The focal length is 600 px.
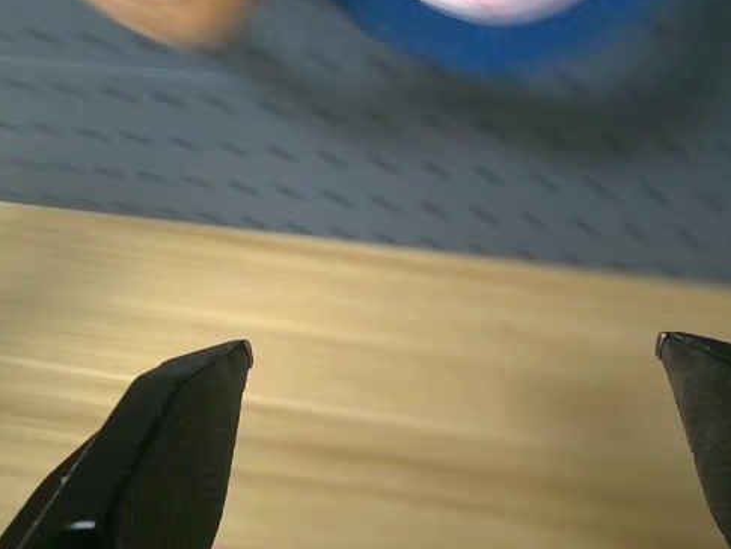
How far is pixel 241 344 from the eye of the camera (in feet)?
0.34

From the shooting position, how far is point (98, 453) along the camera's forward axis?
68mm

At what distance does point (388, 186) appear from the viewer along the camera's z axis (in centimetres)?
29.4

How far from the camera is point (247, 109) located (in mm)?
275

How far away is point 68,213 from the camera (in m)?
0.35

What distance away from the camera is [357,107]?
26.3 cm

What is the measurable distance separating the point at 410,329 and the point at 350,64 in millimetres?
124

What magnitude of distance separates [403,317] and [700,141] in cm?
15.4

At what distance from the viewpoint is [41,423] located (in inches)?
10.49

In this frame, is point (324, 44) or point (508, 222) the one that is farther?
point (508, 222)

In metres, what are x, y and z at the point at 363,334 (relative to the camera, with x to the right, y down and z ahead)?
(0.000, 0.029, 0.291)

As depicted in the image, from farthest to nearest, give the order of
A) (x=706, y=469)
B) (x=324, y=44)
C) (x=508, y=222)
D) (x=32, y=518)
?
(x=508, y=222), (x=324, y=44), (x=706, y=469), (x=32, y=518)

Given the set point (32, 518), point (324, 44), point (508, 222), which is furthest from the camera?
point (508, 222)

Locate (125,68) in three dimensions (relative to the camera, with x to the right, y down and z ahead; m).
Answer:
(-0.104, -0.090, 0.269)

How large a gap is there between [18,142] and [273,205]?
0.443 ft

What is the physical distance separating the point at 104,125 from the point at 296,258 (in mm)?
113

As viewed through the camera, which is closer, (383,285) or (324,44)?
(324,44)

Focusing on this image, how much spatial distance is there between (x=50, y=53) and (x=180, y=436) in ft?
0.84

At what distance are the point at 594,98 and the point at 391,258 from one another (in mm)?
131

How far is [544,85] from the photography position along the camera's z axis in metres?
0.24

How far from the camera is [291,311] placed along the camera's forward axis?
0.990 feet

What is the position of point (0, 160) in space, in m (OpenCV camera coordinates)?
(-0.196, -0.061, 0.332)

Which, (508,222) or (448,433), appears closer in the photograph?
(448,433)
